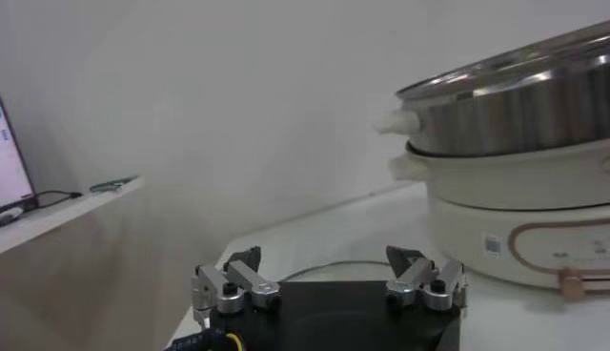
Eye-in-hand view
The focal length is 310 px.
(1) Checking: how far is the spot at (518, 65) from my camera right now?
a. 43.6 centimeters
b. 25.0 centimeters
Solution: b
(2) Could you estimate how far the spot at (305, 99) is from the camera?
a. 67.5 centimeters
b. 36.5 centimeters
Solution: a
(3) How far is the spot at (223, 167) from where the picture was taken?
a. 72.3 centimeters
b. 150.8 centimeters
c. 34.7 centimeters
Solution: a
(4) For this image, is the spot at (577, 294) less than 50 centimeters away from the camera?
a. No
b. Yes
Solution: b
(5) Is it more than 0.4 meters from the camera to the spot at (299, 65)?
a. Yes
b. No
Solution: a
